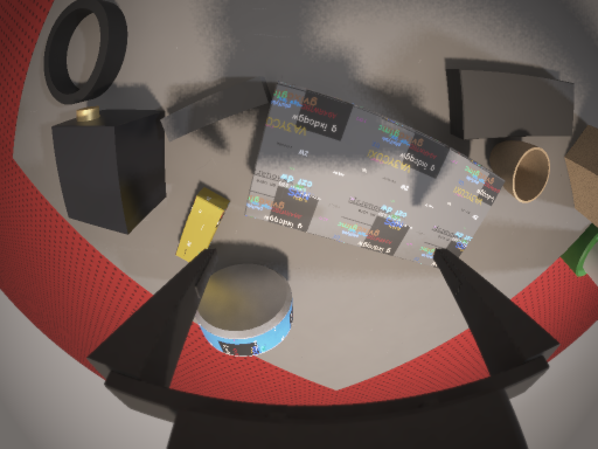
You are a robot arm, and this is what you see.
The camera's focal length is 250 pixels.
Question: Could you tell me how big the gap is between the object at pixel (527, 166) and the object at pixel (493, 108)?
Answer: 0.3 cm

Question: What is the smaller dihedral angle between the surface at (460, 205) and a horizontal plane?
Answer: 0 deg

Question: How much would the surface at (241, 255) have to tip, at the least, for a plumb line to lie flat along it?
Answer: 90 deg

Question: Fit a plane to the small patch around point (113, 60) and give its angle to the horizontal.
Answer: 90 deg

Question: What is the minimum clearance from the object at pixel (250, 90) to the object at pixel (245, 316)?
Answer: 12.1 cm

